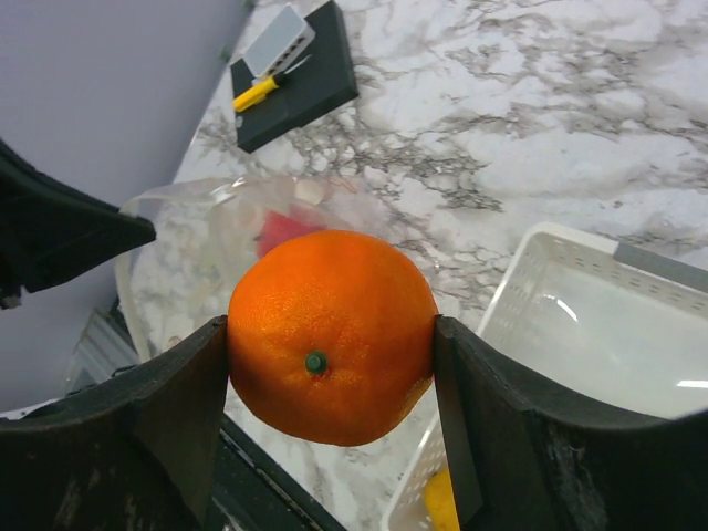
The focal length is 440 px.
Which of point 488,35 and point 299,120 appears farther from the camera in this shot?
point 299,120

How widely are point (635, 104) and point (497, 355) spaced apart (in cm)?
42.0

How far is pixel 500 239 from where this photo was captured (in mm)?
444

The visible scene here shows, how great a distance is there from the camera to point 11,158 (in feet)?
0.84

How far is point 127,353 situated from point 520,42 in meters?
0.73

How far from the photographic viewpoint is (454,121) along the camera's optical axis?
1.637 ft

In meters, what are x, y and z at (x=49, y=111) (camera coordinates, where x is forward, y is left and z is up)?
(0.628, 0.452, 0.231)

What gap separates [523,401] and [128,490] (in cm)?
6.8

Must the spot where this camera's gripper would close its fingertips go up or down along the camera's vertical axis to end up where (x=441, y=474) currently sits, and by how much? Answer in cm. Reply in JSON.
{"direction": "down", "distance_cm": 16.2}

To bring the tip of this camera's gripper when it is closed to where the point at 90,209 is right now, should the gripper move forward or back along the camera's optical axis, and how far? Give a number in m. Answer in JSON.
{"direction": "forward", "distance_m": 0.132}

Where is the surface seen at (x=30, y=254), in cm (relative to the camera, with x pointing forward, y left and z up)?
(26.8, 20.5, 0.9)

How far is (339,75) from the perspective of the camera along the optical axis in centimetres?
57.2

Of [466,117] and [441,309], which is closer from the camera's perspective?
[441,309]

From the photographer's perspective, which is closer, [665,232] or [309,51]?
[665,232]

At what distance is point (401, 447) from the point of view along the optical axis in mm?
452

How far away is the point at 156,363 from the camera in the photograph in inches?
3.91

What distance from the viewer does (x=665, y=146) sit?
0.39 m

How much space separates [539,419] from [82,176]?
80.5 cm

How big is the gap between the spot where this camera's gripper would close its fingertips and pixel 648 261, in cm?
26.3

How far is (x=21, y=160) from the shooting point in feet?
0.88

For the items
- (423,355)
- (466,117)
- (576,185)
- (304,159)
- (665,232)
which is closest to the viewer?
(423,355)

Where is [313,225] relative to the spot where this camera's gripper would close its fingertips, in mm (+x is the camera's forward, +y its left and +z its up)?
(288, 38, 63)

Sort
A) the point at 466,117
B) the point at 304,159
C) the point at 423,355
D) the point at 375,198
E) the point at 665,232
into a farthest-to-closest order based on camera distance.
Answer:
the point at 304,159, the point at 375,198, the point at 466,117, the point at 665,232, the point at 423,355

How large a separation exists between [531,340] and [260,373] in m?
0.34

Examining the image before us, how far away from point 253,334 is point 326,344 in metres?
0.02

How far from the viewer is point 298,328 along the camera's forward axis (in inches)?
4.72

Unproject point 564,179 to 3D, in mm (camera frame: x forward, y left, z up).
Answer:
(424, -204, 87)
